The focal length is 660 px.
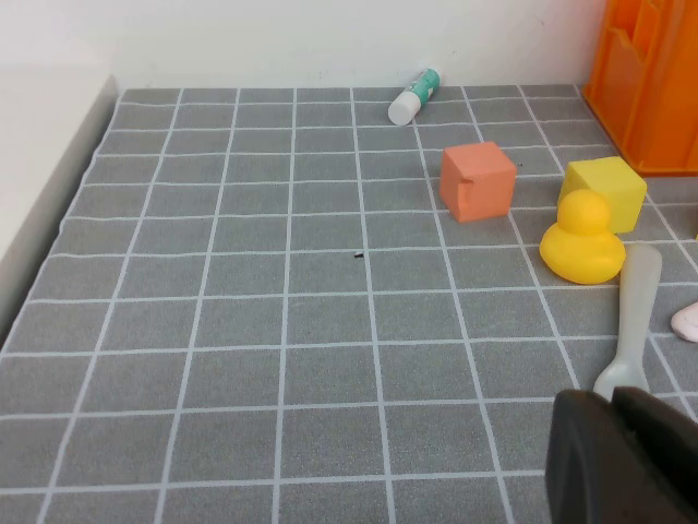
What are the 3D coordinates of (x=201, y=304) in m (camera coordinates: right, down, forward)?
(-0.085, 0.020, 0.390)

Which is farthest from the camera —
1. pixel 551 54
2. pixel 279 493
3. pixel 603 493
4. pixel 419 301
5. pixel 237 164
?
pixel 551 54

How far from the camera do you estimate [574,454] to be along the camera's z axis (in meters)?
0.09

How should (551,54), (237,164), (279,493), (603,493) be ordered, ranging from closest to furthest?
(603,493), (279,493), (237,164), (551,54)

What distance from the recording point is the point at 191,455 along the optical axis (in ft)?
1.02

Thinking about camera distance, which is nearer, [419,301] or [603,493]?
[603,493]

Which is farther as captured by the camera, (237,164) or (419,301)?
(237,164)

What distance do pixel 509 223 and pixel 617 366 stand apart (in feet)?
0.45

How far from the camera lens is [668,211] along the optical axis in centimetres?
45.4

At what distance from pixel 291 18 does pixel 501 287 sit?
0.32 m

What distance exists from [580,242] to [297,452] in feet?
0.69

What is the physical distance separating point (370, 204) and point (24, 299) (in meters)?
0.23

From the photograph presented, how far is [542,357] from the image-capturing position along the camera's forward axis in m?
0.35

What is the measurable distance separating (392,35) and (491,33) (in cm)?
8.7

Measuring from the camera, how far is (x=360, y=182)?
489 mm

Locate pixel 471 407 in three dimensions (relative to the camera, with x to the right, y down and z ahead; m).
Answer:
(0.063, 0.068, 0.328)

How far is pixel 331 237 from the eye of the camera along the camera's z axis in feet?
1.44

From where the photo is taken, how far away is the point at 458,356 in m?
0.35

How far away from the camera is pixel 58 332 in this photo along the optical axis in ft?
1.23

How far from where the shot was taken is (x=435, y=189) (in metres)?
0.48

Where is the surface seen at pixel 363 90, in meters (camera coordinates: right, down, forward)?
(0.017, -0.167, 0.608)

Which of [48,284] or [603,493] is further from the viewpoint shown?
[48,284]

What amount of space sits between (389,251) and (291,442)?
0.511ft
